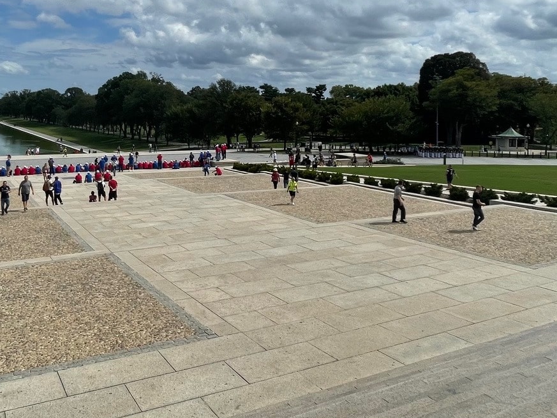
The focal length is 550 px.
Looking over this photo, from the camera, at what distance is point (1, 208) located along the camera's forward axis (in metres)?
22.0

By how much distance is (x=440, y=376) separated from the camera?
7.26 metres

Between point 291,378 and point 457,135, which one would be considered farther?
point 457,135

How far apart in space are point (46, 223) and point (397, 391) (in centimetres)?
1639

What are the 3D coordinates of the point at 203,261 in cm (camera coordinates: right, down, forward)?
(-202, 130, 1414)

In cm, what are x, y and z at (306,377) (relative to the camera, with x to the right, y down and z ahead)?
(32, 225, 780)

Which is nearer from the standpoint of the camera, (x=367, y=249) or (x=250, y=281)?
(x=250, y=281)

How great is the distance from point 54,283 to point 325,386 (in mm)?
7180

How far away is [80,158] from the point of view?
51.6 meters

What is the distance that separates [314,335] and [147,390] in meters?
3.09

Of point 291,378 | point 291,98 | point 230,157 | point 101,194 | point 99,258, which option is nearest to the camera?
point 291,378

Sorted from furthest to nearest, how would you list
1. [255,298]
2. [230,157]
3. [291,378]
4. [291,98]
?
[291,98], [230,157], [255,298], [291,378]

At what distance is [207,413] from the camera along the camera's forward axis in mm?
6730

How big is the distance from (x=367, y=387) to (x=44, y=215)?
58.6 feet

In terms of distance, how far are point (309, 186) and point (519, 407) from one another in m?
26.1

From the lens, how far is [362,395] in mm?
6753

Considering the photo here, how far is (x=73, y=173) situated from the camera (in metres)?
38.5

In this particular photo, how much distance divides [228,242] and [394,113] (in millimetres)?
48143

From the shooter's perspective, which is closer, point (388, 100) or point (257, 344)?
point (257, 344)

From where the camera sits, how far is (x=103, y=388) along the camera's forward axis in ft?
23.8

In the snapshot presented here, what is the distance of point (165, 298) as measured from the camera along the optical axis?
11.1 m

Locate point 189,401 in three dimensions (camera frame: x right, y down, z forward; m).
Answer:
(-1.16, 2.37, 7.01)

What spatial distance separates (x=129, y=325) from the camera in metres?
9.58
